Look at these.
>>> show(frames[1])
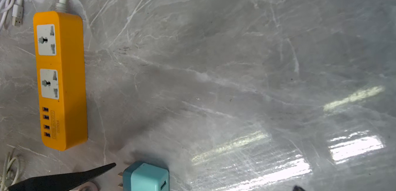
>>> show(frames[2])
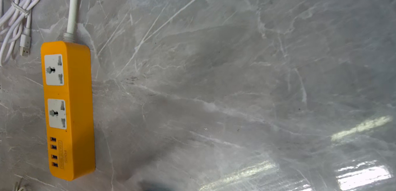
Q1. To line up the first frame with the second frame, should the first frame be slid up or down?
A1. down

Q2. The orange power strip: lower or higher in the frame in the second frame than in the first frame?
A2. lower

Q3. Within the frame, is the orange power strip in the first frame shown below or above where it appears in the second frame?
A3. above

